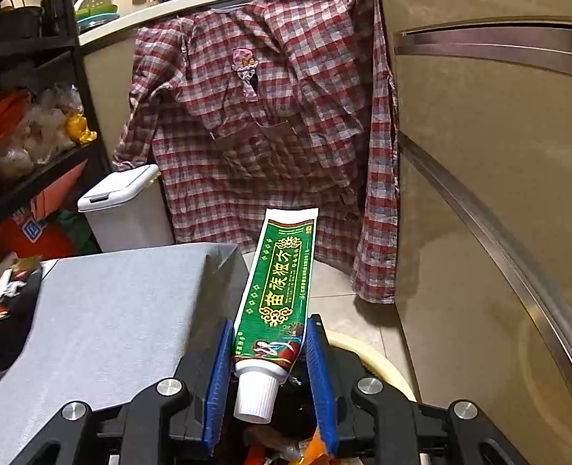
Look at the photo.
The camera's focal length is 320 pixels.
<question>Of the surface at (450, 91) and the surface at (236, 195), which one is farther from the camera?</question>
<answer>The surface at (236, 195).</answer>
<question>Distance, the surface at (465, 193) to the surface at (450, 91)?</question>
<answer>Roughly 4.5 in.</answer>
<question>Report the depth value at the surface at (86, 96).</question>
<answer>Roughly 32.0 in.</answer>
<question>So which is further, the surface at (357, 288) or the surface at (447, 355)?</question>
<answer>The surface at (357, 288).</answer>
<question>Which is more close to camera, the surface at (465, 193) or the surface at (354, 196)?</question>
<answer>The surface at (465, 193).</answer>
